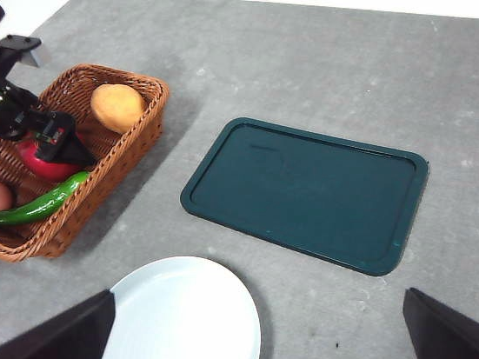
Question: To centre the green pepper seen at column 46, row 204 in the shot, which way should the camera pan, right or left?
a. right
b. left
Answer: b.

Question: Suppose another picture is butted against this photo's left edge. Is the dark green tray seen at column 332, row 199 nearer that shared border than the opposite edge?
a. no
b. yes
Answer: a.

